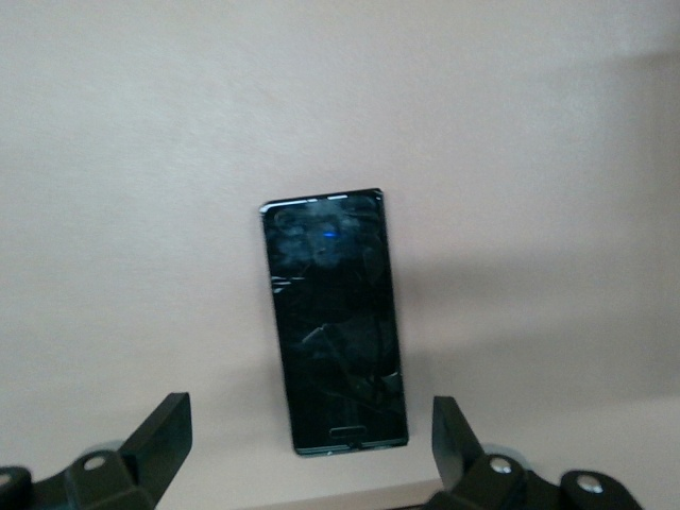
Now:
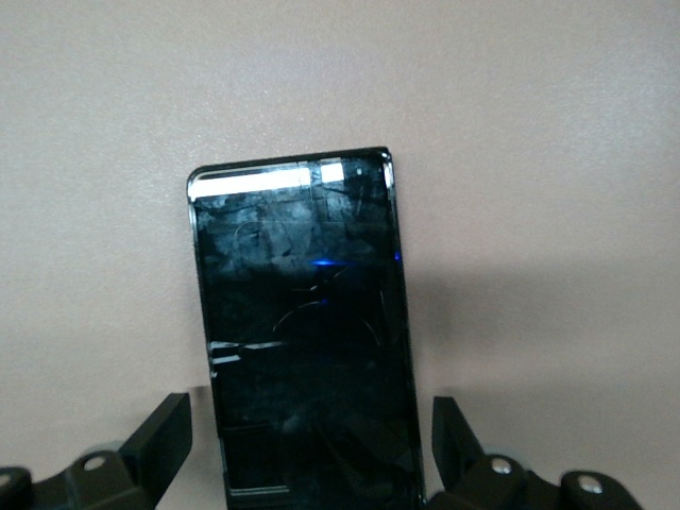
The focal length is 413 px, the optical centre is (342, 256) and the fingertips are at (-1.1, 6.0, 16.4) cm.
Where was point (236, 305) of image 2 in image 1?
[291, 284]
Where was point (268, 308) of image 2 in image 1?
[310, 286]
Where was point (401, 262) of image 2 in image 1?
[390, 258]
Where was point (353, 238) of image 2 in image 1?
[359, 243]
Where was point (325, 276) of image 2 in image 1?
[344, 266]
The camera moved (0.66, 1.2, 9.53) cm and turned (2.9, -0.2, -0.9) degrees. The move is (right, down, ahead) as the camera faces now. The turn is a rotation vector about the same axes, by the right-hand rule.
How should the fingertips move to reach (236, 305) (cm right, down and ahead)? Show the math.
Same point in image 1: (291, 284)
Lens distortion: small
Corrected for the turn = (291, 284) rotated by (-2.9, 0.2, 0.9) degrees = (292, 304)
Disparity in x = 292 - 236 = 56 px
Pixels from centre = 292 - 342 = -50 px
Depth = (focal length * move right - pixels from centre * move ahead) / disparity = (413 * 0.66 - (-50) * 9.53) / 56 = (272.58 - (-476.5)) / 56 = 749.08 / 56 = 13.4 cm
Right of the camera = (x - centre x) * depth / focal length = (236 - 342) * 13.4 / 413 = -3.4 cm
Down from the camera = (y - centre y) * depth / focal length = (305 - 256) * 13.4 / 413 = 1.6 cm
Offset = (right, down, depth) - fingertips = (-3.4, 1.6, 13.4) - (-1.1, 6.0, 16.4) = (-2.3, -4.4, -3.0) cm
If I closed now, would that point be between the fingertips? no
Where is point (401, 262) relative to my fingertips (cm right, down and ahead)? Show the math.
Same point in image 1: (390, 258)
Lens distortion: small
Corrected for the turn = (390, 258) rotated by (-2.9, 0.2, 0.9) degrees = (391, 280)
Disparity in y = 280 - 262 = 18 px
Pixels from centre = 280 - 256 = 24 px
Depth = (focal length * move down - pixels from centre * move ahead) / disparity = (413 * 1.2 - 24 * 9.53) / 18 = (495.6 - 228.72) / 18 = 266.88 / 18 = 14.8 cm
Right of the camera = (x - centre x) * depth / focal length = (401 - 342) * 14.8 / 413 = 2.1 cm
Down from the camera = (y - centre y) * depth / focal length = (262 - 256) * 14.8 / 413 = 0.2 cm
Offset = (right, down, depth) - fingertips = (2.1, 0.2, 14.8) - (-1.1, 6.0, 16.4) = (3.2, -5.8, -1.6) cm
If I closed now, would that point be between the fingertips? no
